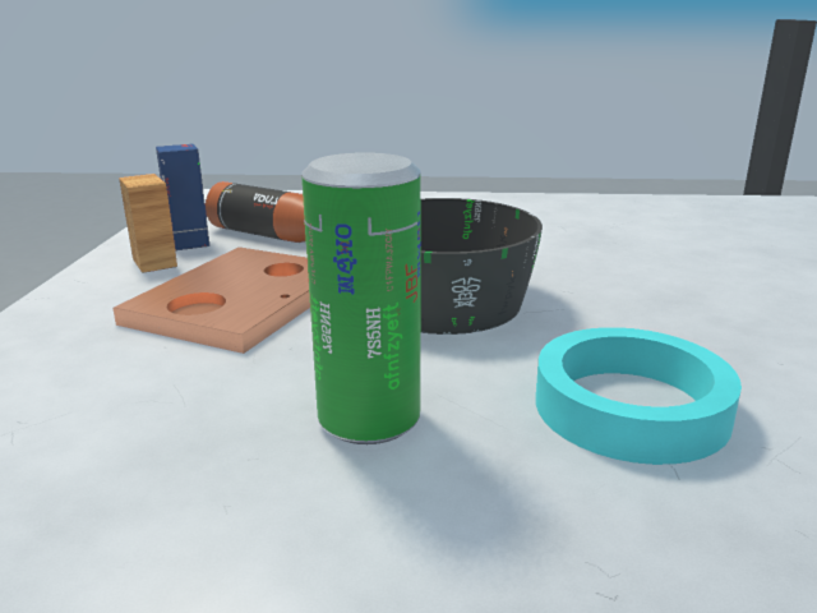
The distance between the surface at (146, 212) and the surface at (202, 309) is 11.9 cm.
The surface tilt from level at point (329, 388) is 90 deg.
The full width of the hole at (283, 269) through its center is 3.0 cm.
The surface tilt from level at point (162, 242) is 90 deg.
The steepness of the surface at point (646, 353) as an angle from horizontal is 90 deg.
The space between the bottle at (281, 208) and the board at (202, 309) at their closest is 4.5 cm.
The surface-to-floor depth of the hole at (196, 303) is 0.8 cm.
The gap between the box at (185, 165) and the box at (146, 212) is 0.8 cm.
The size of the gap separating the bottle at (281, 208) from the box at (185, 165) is 1.4 cm.
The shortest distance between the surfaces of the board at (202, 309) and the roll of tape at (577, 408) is 17.8 cm.
